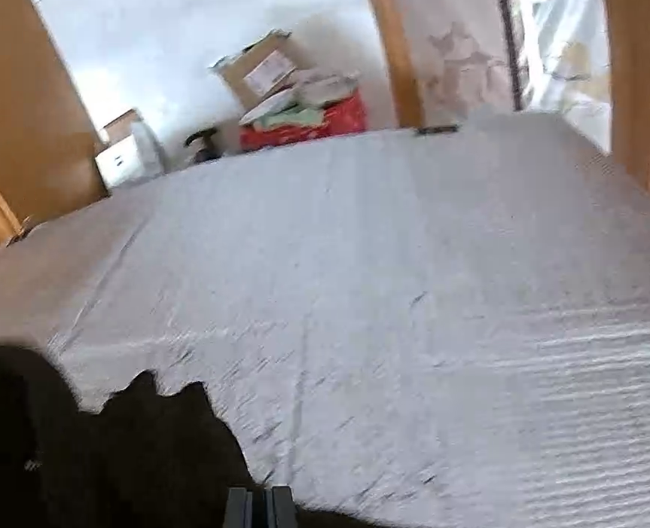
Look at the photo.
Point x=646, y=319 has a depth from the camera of 234 millimetres.
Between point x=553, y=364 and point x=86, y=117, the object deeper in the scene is point x=86, y=117.
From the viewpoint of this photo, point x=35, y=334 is 365 millimetres away.
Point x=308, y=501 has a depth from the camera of 192 millimetres.
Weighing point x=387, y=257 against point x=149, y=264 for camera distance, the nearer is point x=387, y=257.
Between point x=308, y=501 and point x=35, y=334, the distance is 315 millimetres.
